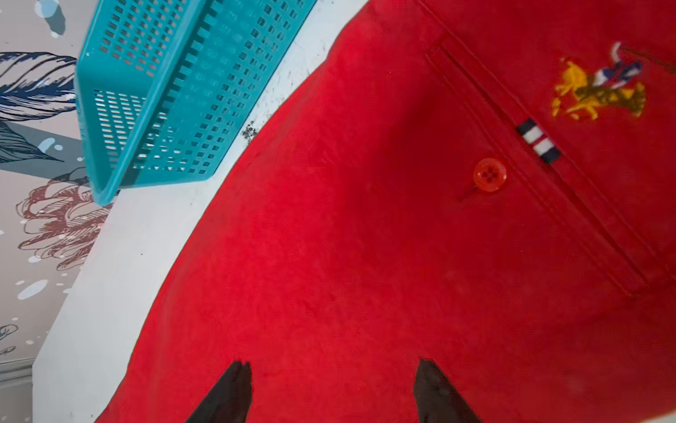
How much distance separates the camera from the spot at (247, 83)?
1) 29 cm
2) 47 cm
-> 1
What depth does the camera see the spot at (365, 56) at?
1) 19 cm
2) 12 cm
-> 1
What distance is there between the spot at (410, 361) and the spot at (365, 56)?
1) 66 cm
2) 34 cm
3) 18 cm
4) 129 cm
-> 3
the depth at the spot at (18, 13)?
1) 66 cm
2) 124 cm
3) 19 cm
4) 35 cm
-> 4
How far is the spot at (26, 169) from me, looking through this camera?
1) 92 cm
2) 24 cm
3) 47 cm
4) 12 cm
-> 3
Under 40 cm from the camera, the spot at (410, 361)?
1) No
2) Yes
-> 2
the spot at (403, 303) or the spot at (242, 105) nearer to camera
1) the spot at (403, 303)
2) the spot at (242, 105)
-> 1
Tell me the distance between the spot at (242, 105) and the spot at (403, 303).
1) 91 cm
2) 24 cm
3) 47 cm
-> 2
